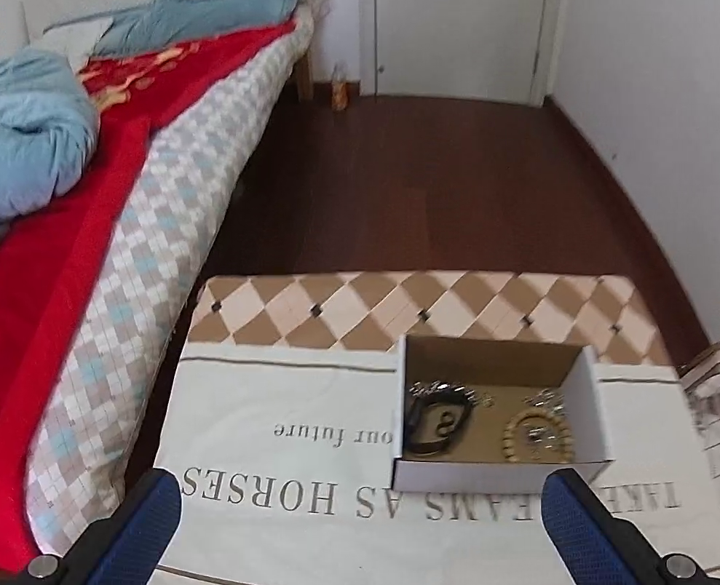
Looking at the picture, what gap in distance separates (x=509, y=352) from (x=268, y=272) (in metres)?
0.905

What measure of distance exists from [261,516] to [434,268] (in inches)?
37.45

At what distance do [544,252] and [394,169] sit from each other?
0.619 metres

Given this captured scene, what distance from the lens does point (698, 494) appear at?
32.8 cm

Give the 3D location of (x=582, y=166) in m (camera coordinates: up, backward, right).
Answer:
(0.544, -1.651, 0.921)

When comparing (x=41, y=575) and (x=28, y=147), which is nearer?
(x=41, y=575)

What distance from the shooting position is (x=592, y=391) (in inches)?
13.86

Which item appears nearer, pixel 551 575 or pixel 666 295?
pixel 551 575

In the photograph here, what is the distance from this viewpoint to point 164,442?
15.49 inches

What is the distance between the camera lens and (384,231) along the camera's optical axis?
4.362 feet

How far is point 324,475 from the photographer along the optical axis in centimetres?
37.0

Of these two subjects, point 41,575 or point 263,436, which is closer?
point 41,575

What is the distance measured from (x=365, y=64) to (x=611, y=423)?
2054mm

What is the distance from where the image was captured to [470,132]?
71.82 inches

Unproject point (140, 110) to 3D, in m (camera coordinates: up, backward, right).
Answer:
(0.442, -0.899, -0.510)

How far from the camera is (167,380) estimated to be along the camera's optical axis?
53.0 centimetres

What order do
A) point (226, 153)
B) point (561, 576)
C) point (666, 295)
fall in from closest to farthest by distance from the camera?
point (561, 576) < point (226, 153) < point (666, 295)

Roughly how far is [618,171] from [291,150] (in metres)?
1.265

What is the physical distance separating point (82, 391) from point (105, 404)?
0.102ft

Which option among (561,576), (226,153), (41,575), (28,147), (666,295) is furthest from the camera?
(666,295)

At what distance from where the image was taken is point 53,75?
79.2 centimetres

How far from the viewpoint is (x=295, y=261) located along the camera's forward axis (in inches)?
48.77

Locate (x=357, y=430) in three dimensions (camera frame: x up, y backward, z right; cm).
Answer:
(-12.8, -40.1, -0.2)
